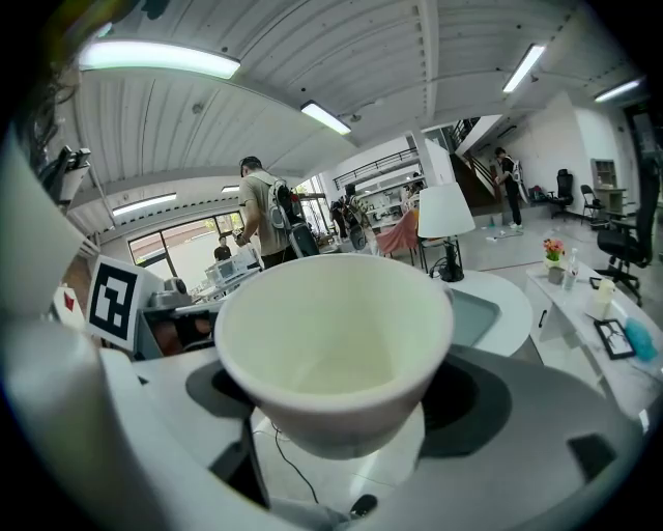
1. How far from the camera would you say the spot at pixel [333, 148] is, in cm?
328.6 cm
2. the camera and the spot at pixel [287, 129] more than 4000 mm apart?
no
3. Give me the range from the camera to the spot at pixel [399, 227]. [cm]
218.6 cm
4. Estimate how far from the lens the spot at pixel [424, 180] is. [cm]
293.3 cm
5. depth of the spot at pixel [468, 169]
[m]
3.621 m
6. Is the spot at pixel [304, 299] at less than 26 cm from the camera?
yes
